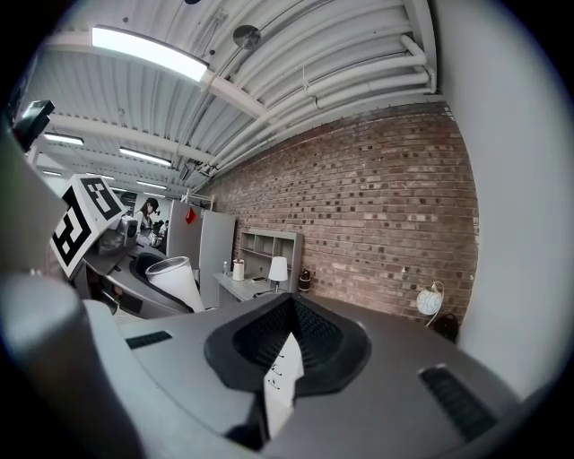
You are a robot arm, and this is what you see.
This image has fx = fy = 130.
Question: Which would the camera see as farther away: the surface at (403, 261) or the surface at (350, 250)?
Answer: I'd go with the surface at (350, 250).

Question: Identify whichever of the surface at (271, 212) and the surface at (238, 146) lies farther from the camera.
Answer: Looks like the surface at (238, 146).

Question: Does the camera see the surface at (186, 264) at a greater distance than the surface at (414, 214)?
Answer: No.

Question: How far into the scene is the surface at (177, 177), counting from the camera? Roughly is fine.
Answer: Looks like 361 cm.

